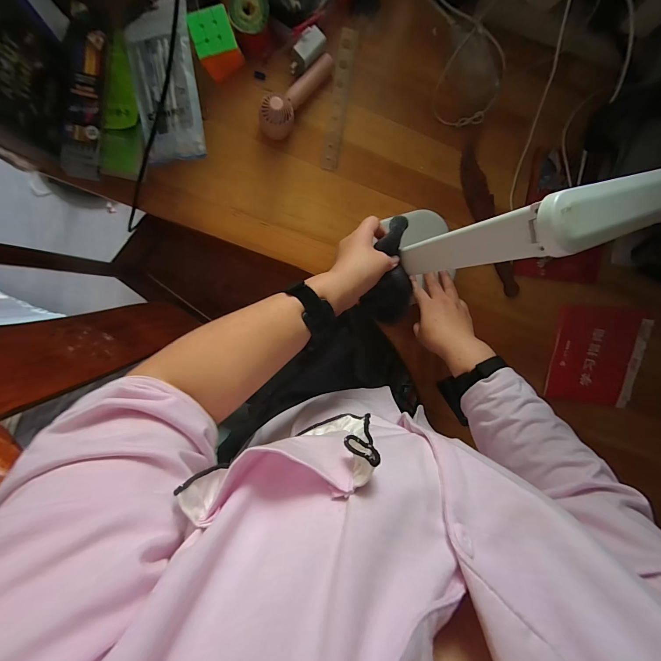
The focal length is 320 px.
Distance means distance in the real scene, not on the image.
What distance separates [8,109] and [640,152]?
2.631 feet

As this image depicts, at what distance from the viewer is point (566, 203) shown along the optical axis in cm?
21.4

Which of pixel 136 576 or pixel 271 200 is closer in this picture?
pixel 136 576

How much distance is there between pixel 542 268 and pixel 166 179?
649 millimetres

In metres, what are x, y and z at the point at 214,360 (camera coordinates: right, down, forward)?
(-0.096, 0.025, 0.268)

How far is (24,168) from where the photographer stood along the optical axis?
484mm

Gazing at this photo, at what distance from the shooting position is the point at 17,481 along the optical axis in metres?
0.176

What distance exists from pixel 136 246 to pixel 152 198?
0.359 meters

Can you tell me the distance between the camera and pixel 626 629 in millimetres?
149

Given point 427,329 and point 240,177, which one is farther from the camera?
point 240,177

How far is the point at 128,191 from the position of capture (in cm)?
50.7

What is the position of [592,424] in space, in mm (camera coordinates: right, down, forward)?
(541, 193, 668)

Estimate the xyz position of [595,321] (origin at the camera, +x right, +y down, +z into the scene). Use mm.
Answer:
(506, -18, 620)

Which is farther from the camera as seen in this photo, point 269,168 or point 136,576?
point 269,168

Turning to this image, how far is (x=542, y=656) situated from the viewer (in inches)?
5.31

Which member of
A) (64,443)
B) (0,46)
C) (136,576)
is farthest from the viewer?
(0,46)

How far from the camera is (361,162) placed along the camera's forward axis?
542mm

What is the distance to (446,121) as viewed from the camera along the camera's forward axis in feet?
1.761

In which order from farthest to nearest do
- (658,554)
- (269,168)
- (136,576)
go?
1. (269,168)
2. (658,554)
3. (136,576)

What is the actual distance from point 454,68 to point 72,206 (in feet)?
4.663

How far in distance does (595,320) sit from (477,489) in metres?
0.601

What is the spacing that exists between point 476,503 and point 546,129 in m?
0.639

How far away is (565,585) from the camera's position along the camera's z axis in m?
0.163
